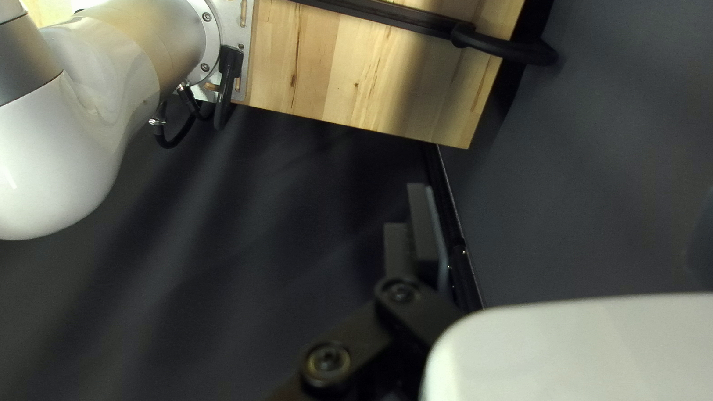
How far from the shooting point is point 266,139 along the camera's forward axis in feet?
3.361

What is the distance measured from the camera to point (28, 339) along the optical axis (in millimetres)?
630

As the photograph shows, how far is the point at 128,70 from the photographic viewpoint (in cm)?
35.3

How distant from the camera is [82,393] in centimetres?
58.7

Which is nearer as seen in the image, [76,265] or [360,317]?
[360,317]

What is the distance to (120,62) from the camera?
0.350 meters

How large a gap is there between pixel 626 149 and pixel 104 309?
27.60 inches

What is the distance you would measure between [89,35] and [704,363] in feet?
1.317

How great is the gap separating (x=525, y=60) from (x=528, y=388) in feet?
1.725

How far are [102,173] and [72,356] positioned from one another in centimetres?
43.9

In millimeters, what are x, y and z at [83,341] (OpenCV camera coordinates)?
(-369, 191, 639)

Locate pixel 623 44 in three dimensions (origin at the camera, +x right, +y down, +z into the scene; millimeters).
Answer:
(276, -162, 475)

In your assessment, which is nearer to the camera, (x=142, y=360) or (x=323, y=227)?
(x=142, y=360)

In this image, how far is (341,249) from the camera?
0.824m

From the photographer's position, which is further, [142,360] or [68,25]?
[142,360]

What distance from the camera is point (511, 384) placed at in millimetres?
65

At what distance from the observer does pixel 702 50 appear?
1.245ft

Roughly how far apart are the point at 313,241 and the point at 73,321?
37.2 centimetres

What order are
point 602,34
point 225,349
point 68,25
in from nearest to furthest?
point 68,25
point 602,34
point 225,349

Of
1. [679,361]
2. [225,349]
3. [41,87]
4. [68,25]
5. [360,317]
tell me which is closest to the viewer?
[679,361]

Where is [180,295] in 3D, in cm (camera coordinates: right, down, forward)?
(-26.6, 14.4, 71.1)

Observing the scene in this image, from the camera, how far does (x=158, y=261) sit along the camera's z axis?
0.751 metres

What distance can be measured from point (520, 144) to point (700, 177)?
0.335 metres
